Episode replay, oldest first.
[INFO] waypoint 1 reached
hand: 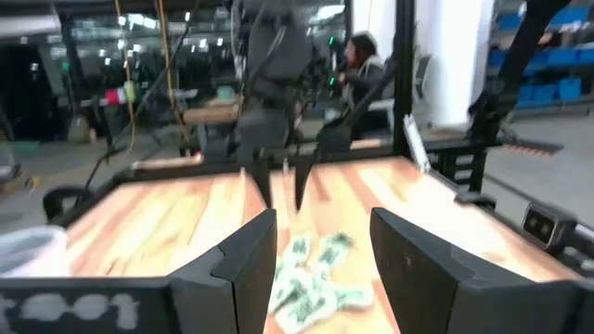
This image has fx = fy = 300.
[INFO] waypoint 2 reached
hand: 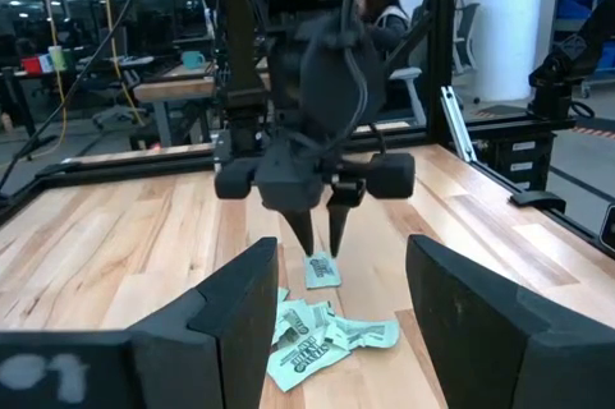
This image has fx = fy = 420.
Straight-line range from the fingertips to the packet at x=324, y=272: 12.7 in.
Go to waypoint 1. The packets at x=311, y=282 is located 10.7 in from the end effector's fingertips.
